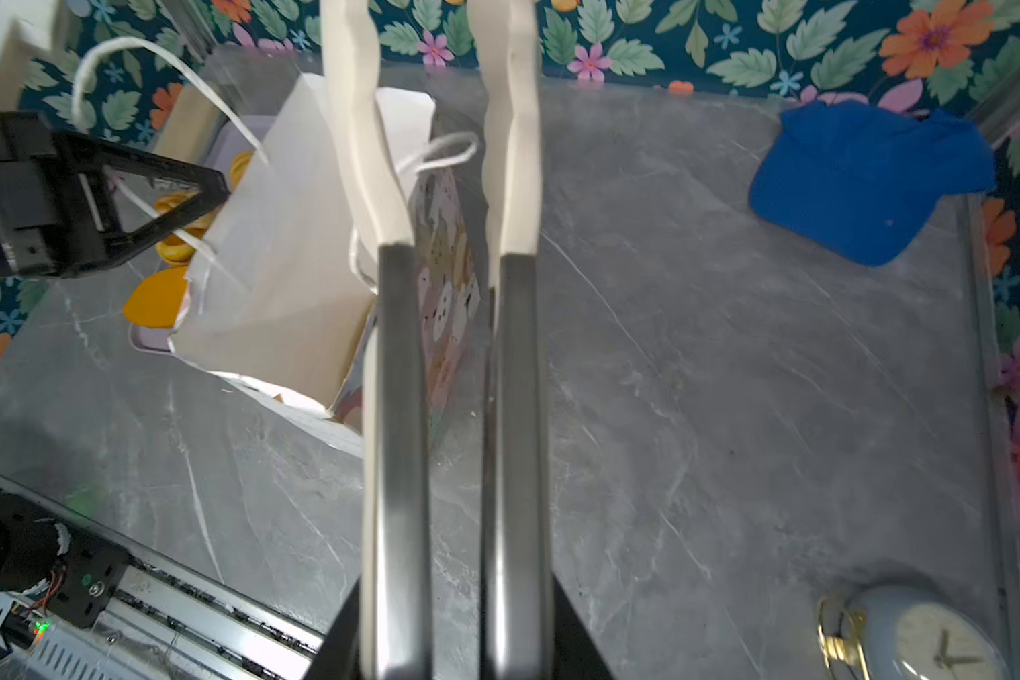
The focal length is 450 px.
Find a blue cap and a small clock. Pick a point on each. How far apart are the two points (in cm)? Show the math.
Blue cap: at (868, 176), depth ≈ 47.9 cm
Small clock: at (939, 658), depth ≈ 32.3 cm
Difference across the image ≈ 38.6 cm
Depth difference = 47.9 - 32.3 = 15.6 cm
Straight-line distance = √(difference across the image² + depth difference²) = √(38.6² + 15.6²) = 41.6 cm
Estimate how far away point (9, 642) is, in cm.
47.3
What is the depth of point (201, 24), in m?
0.836
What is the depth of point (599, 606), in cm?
40.5
